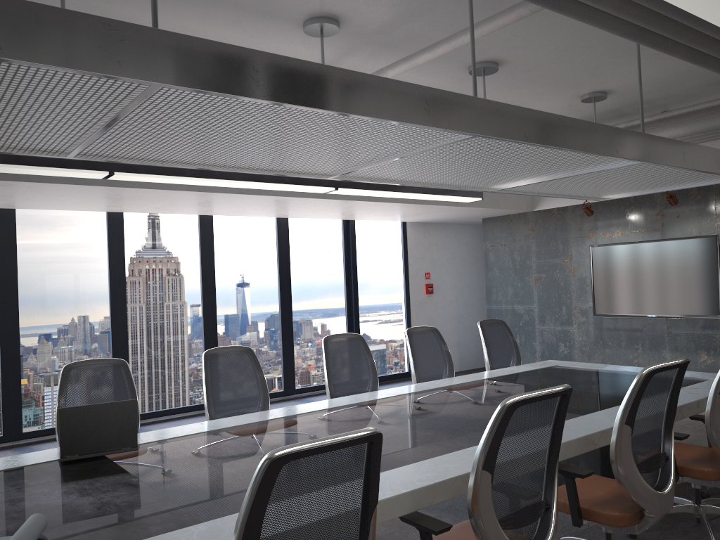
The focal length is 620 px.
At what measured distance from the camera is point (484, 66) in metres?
5.11

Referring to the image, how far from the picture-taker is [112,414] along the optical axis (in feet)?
10.4

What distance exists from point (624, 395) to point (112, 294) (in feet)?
18.8

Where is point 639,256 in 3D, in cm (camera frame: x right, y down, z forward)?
(349, -17, 779)

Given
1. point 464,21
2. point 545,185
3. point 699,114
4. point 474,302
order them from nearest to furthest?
1. point 464,21
2. point 545,185
3. point 699,114
4. point 474,302

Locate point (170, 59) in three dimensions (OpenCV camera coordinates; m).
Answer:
(-0.66, -0.74, 2.18)

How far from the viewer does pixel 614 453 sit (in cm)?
284

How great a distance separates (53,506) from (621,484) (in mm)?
2446

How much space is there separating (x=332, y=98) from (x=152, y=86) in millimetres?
742

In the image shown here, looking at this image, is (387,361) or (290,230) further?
(387,361)

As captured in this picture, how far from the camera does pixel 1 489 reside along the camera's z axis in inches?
107

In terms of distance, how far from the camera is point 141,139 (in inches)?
118

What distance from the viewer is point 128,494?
8.44 feet

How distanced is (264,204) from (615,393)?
14.3ft

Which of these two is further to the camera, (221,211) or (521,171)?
(221,211)

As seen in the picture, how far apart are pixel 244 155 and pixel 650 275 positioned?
19.7 feet

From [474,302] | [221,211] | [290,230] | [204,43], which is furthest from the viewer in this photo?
[474,302]

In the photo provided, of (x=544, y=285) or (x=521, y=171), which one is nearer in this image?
(x=521, y=171)

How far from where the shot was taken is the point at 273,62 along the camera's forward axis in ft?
7.98

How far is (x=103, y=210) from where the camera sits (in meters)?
7.08

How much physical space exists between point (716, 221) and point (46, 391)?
7829 mm

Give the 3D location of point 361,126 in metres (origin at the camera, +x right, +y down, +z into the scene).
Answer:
(0.00, -0.68, 2.94)

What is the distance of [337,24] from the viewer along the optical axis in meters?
4.18
